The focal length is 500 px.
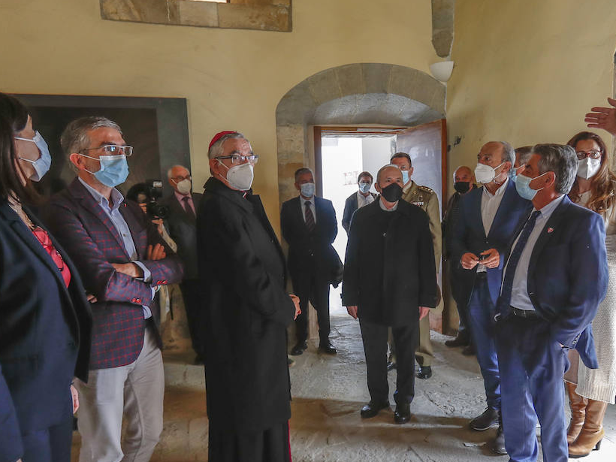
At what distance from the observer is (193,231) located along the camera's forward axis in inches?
166

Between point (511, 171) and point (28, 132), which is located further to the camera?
point (511, 171)

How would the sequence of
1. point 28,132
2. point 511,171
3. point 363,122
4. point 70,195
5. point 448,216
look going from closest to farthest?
point 28,132
point 70,195
point 511,171
point 448,216
point 363,122

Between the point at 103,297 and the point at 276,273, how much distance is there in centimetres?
70

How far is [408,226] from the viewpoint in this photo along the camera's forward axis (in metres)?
3.14

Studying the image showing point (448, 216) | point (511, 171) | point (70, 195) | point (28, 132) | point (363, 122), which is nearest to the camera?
point (28, 132)

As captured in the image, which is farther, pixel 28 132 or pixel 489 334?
pixel 489 334

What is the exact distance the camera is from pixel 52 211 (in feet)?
6.50

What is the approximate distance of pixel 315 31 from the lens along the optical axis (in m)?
5.18

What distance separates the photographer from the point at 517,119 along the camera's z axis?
4.05 metres

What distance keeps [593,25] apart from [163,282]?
3.14 metres

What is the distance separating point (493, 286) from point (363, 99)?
3.16 metres

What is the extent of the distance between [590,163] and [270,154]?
326 centimetres

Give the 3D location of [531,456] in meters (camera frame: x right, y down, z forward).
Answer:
(1.13, 1.13, 2.32)

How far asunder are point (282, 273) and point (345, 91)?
11.0 feet

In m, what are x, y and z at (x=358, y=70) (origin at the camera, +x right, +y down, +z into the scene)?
(0.55, -1.65, 5.21)

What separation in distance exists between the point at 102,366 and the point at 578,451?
2448 mm

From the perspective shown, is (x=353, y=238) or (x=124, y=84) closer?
(x=353, y=238)

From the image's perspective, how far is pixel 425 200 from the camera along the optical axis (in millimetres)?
4069

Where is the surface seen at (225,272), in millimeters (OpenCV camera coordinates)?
(-334, 176, 2131)

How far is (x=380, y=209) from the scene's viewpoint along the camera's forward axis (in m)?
3.25

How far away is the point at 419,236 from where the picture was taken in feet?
10.3

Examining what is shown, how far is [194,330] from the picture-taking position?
14.1 ft
